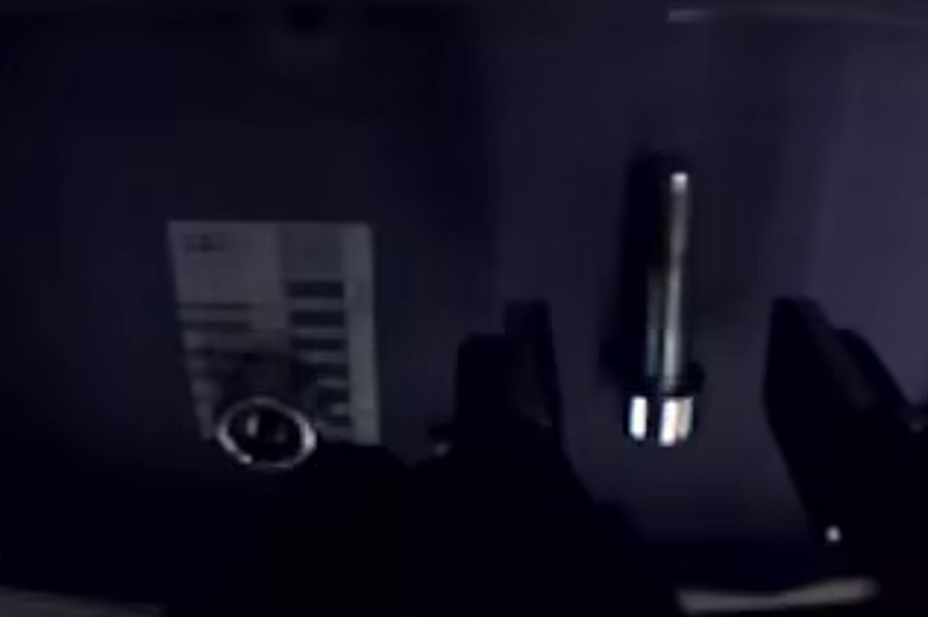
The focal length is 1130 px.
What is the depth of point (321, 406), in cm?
21.1
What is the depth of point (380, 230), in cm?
19.1
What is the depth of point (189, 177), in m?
0.186
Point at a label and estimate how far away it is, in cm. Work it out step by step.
Pixel: (274, 277)
Opposite edges: (183, 332), (371, 332)
Size in the image = 371 - 183 = 188 px
True size ≈ 3.5 cm
Depth = focal length · true size / size in the image = 1130 · 3.5 / 188 = 21.0 cm
